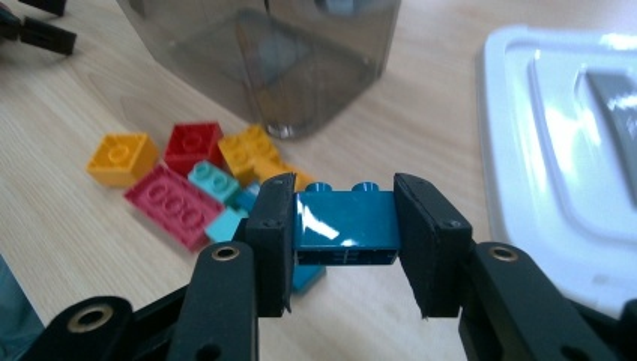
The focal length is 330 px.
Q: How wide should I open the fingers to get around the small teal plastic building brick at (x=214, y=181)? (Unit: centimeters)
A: 1.6
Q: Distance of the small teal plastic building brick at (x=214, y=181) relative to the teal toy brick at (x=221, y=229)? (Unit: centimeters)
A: 3.0
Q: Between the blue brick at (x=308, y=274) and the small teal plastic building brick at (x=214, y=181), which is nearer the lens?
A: blue brick
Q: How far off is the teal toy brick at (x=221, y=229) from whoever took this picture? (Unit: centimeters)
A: 18.2
